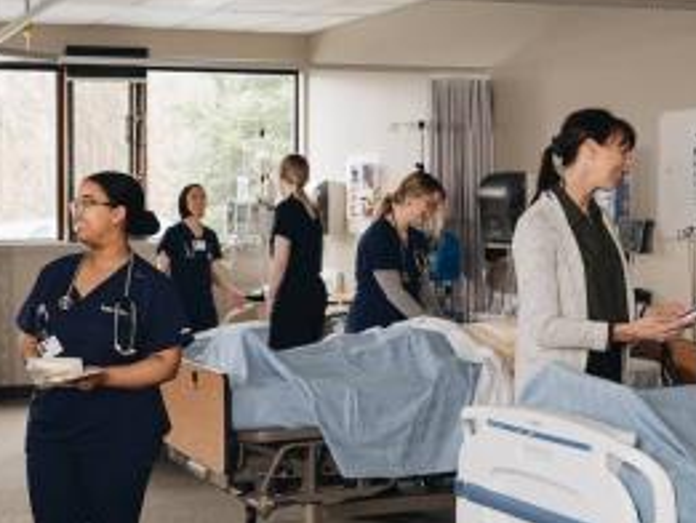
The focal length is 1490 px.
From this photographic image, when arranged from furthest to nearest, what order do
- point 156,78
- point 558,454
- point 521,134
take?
point 156,78, point 521,134, point 558,454

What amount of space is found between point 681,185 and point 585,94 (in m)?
0.81

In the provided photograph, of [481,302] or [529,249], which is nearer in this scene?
[529,249]

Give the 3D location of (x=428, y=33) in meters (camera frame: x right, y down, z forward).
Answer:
(0.47, -1.35, 8.89)

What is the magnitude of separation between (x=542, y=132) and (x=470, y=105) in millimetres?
503

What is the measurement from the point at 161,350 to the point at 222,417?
1.18m

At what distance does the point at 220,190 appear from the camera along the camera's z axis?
427 inches

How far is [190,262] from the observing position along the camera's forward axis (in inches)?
298

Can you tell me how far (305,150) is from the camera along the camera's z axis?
10.7 meters

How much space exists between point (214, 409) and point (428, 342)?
2.90ft

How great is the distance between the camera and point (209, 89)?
10783 millimetres

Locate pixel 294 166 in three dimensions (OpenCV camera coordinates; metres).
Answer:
(-0.25, -0.43, 6.79)

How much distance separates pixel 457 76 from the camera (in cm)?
809

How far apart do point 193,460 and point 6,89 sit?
554 cm

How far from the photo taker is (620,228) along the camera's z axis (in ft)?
23.3

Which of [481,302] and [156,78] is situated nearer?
[481,302]

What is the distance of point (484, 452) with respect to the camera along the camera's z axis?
374 cm

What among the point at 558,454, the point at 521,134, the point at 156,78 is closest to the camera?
the point at 558,454

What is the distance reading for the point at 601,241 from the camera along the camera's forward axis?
3.86 meters

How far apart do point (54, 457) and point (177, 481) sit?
10.1 feet

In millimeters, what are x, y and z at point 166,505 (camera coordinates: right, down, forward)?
(-786, 1056, 6387)

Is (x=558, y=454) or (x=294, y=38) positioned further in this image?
(x=294, y=38)

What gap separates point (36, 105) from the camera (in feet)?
33.7
